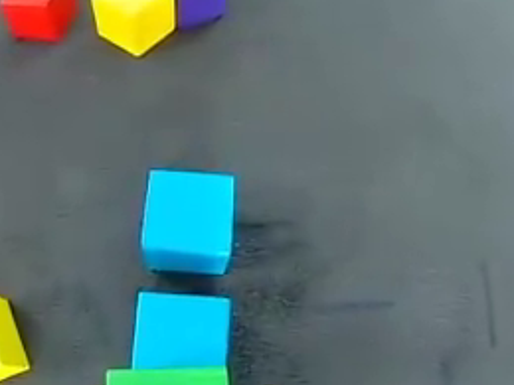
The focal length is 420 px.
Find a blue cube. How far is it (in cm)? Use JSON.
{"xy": [188, 220], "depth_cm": 14.2}
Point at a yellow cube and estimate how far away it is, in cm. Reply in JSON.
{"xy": [135, 6], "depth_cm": 17.3}
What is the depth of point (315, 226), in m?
0.17
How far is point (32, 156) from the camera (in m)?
0.18
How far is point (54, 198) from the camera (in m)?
0.17
